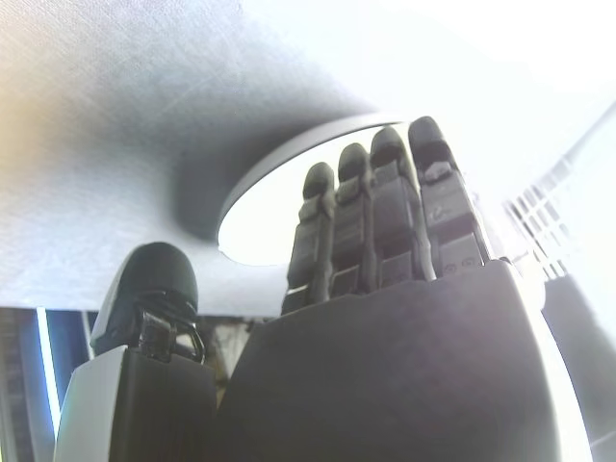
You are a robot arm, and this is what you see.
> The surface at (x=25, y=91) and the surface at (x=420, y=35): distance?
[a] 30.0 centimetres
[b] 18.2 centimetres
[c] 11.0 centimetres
b
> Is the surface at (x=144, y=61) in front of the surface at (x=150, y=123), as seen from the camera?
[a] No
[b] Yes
b
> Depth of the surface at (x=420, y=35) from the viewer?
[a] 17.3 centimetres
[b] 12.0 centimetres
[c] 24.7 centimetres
a
